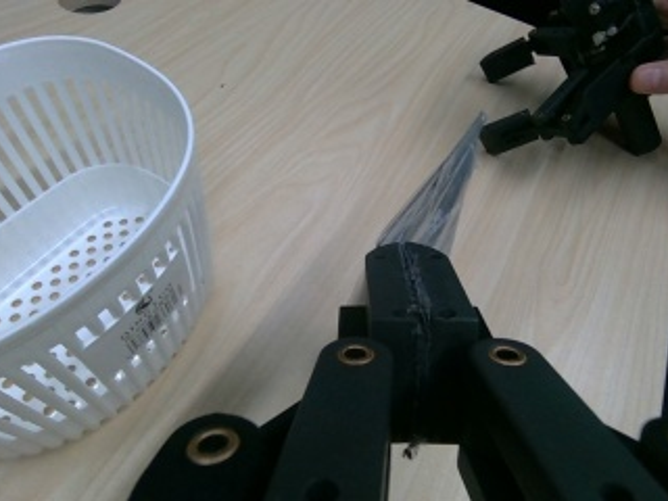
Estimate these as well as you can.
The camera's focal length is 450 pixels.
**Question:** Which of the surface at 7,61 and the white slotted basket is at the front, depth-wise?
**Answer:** The white slotted basket, it seems.

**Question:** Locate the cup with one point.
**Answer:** No cup in view, so I can't say.

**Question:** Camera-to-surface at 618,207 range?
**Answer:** It's roughly 0.318 m from the lens.

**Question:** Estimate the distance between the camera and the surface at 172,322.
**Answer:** Close to 0.200 m.

